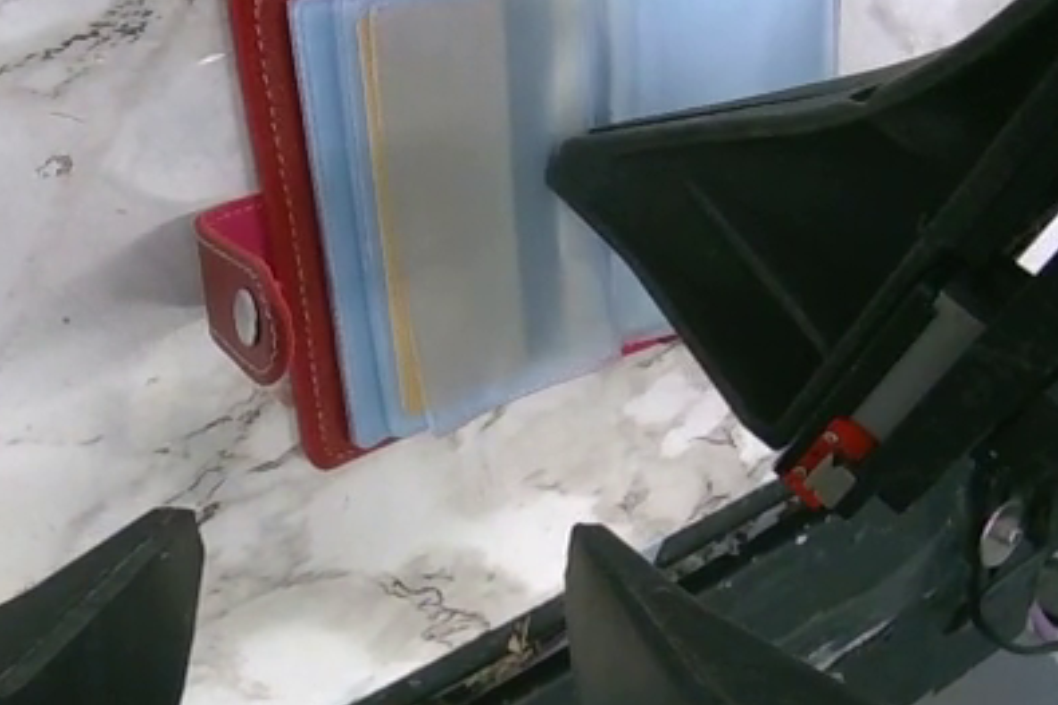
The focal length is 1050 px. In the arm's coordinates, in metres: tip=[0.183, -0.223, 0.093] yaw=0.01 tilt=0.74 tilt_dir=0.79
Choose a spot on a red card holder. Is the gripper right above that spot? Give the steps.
Red card holder: at (263, 285)
Where the gripper would land: (169, 386)
Offset right in the picture ≈ 0.006 m
Offset up in the picture ≈ 0.027 m
Picture right, in the arm's axes = (cos(yaw), sin(yaw)) = (cos(0.01), sin(0.01)) = (1.000, 0.010)
Picture up, in the arm's axes = (-sin(yaw), cos(yaw)) = (-0.010, 1.000)
Move = offset right × picture right + offset up × picture up = 0.006 × (1.000, 0.010) + 0.027 × (-0.010, 1.000) = (0.006, 0.027) m
New position = tip + move = (0.183, -0.223) + (0.006, 0.027) = (0.189, -0.196) m
Distance to move = √(0.006² + 0.027²) = 0.028 m
Lined up (within 0.02 m)? 0.028 ≥ 0.02, so no
